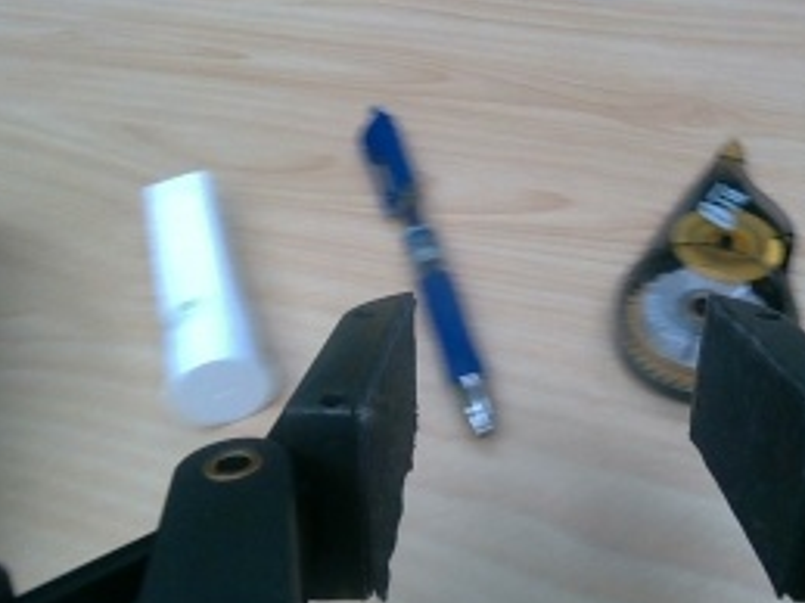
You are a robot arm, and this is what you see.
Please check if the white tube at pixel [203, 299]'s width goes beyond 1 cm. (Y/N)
Y.
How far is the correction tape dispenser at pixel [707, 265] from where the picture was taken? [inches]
Its depth is about 7.5 in.
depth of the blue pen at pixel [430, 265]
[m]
0.204 m or so.
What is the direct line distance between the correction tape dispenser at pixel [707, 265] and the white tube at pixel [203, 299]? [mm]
That's roughly 140 mm.
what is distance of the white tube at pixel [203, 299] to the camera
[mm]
185 mm.
